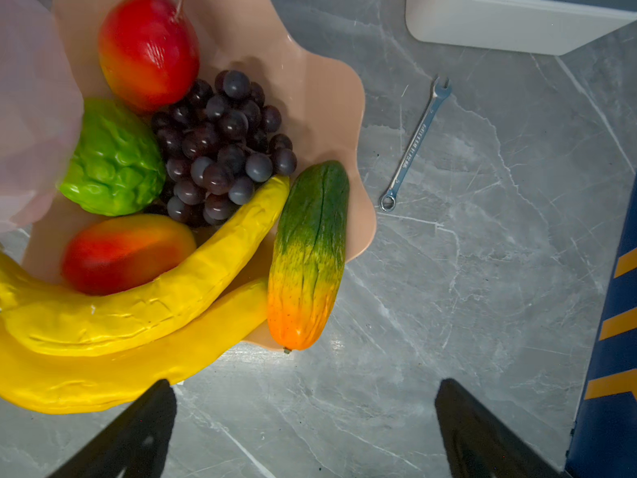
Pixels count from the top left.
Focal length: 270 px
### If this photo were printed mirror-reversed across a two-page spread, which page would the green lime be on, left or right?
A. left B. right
B

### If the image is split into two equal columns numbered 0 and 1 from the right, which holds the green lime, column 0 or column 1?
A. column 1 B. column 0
A

